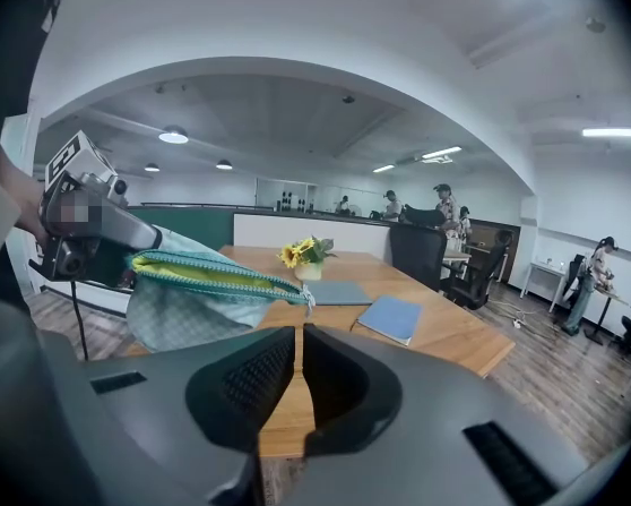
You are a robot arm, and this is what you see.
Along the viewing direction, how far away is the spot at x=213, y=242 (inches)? 37.9 in
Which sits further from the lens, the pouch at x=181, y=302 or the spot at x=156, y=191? the spot at x=156, y=191
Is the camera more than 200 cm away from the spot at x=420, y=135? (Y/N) Y
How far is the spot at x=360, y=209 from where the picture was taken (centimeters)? 524.0 cm
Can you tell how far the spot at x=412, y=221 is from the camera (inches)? 47.4 in
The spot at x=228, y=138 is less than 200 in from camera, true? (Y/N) Y
